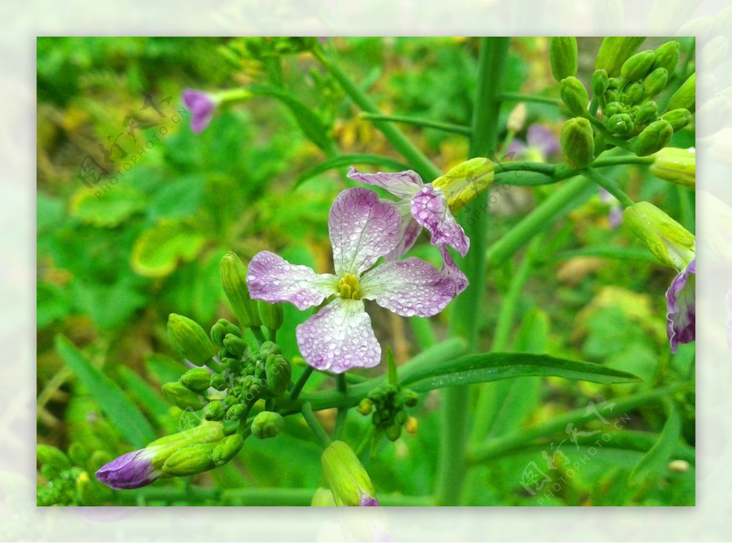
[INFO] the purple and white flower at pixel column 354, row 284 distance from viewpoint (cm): 13
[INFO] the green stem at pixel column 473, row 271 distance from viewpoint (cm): 16
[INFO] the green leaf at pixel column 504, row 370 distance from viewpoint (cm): 13
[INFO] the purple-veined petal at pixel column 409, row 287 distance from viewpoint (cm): 13
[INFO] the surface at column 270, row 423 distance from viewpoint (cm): 13
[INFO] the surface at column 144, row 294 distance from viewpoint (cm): 23
